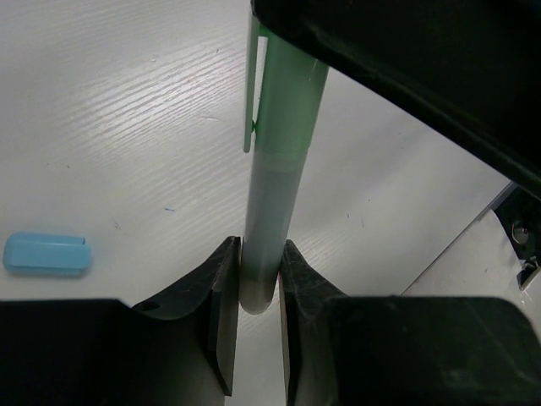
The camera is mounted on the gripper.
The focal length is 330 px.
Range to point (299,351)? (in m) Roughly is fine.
about 0.03 m

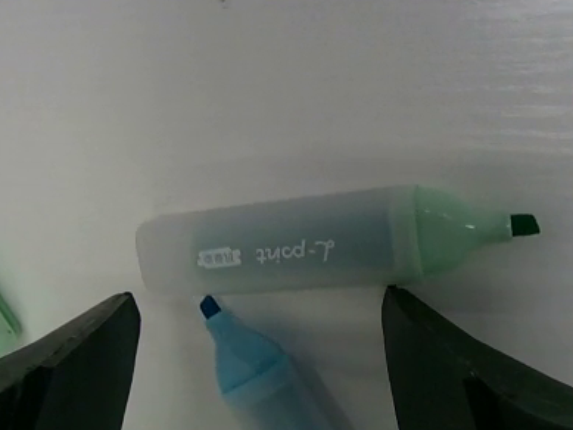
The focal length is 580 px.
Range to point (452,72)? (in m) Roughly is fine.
about 0.14 m

